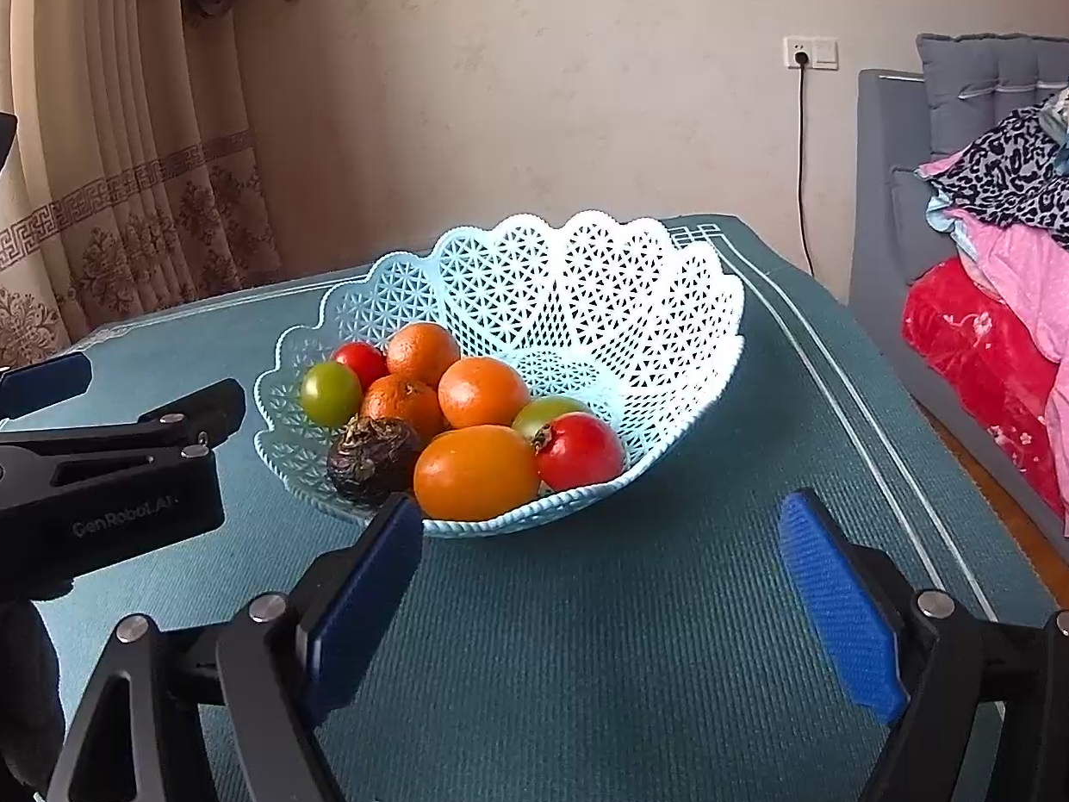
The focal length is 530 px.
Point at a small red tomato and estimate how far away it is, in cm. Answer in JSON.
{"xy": [574, 448], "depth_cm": 17.0}
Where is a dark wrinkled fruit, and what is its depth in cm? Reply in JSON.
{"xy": [374, 456], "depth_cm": 17.7}
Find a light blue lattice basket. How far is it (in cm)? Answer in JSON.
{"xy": [608, 316], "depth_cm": 28.8}
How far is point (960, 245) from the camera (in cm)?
111.5
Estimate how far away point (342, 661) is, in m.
0.063
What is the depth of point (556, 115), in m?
1.274
